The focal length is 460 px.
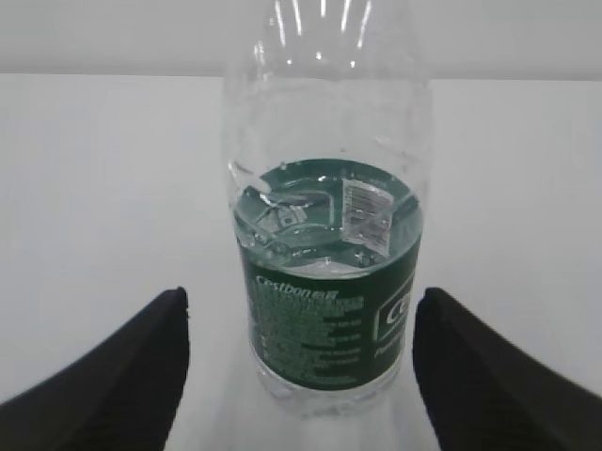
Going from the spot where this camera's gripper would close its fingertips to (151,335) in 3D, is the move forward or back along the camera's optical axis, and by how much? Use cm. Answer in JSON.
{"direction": "back", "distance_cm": 2.8}

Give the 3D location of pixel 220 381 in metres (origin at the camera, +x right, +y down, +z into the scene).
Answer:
(-0.034, 0.070, 0.189)

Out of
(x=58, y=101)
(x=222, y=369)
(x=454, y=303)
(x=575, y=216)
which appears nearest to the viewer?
(x=454, y=303)

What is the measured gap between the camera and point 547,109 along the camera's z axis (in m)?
0.356

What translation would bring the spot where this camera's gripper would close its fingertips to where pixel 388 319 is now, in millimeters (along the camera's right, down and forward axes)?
(27, 9, 21)

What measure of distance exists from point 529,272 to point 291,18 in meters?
0.295

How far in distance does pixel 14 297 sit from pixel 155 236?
0.236ft

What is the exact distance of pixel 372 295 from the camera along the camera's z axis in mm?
131

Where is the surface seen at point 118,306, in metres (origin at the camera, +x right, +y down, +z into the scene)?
(-0.087, 0.047, 0.220)

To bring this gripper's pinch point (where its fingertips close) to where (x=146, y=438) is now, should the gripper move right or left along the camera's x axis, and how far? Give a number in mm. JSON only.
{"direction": "left", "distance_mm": 30}

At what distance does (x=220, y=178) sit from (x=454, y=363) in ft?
0.747

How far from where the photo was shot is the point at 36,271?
240mm

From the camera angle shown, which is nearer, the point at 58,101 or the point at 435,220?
the point at 435,220

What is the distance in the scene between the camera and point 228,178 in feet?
0.983

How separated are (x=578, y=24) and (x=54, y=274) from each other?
431 millimetres

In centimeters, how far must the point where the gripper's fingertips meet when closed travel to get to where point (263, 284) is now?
1.5

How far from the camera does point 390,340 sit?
0.496 feet

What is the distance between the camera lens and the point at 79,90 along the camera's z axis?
1.340ft

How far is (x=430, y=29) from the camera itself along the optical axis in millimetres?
403

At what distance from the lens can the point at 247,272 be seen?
0.137m

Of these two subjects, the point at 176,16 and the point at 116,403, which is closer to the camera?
the point at 116,403

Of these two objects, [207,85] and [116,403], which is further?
[207,85]

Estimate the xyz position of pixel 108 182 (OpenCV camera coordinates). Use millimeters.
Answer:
(-125, -17, 299)

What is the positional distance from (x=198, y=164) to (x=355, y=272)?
0.693 ft

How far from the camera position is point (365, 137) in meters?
0.334

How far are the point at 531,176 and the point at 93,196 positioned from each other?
0.273 metres

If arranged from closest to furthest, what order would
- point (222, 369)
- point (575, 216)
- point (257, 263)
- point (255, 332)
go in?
point (257, 263) < point (255, 332) < point (222, 369) < point (575, 216)
